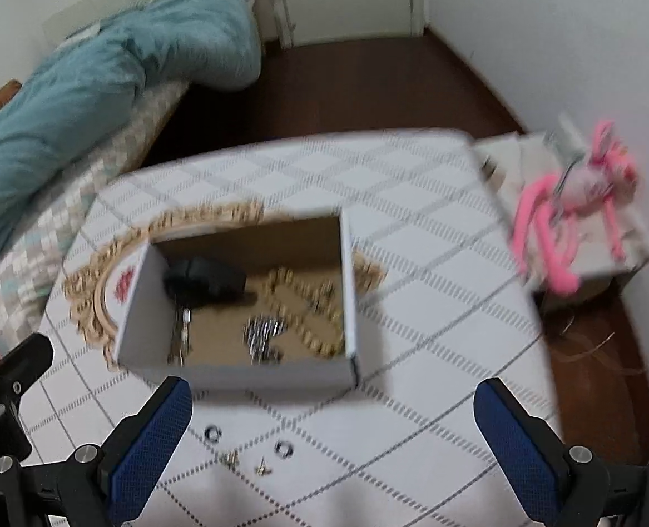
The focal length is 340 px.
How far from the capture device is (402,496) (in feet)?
0.640

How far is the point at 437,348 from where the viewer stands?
0.257 m

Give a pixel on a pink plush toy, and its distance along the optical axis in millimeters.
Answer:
[568, 215], 610 millimeters

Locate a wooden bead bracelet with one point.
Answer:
[301, 306]

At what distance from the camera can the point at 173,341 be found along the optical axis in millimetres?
290

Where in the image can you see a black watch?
[203, 277]

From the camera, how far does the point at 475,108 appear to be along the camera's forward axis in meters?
1.230

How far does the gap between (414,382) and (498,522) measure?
5.19 inches

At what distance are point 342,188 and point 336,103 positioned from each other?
1.127 metres

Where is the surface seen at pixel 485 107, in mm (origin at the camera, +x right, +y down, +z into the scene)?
(676, -675, 1233)

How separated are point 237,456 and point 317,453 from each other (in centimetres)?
6.3

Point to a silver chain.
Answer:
(262, 336)

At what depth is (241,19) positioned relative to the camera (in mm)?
1095

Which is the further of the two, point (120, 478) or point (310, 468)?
point (310, 468)

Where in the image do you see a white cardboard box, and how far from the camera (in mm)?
[143,316], 253 mm

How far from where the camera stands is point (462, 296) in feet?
0.920

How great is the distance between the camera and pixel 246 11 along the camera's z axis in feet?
3.796

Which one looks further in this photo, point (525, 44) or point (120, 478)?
point (525, 44)

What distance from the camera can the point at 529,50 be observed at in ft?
2.606

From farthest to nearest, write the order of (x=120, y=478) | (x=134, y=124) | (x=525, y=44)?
1. (x=525, y=44)
2. (x=134, y=124)
3. (x=120, y=478)

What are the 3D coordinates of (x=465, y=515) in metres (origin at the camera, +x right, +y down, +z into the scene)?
(0.099, 0.176, 0.177)

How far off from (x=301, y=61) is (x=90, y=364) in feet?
6.213
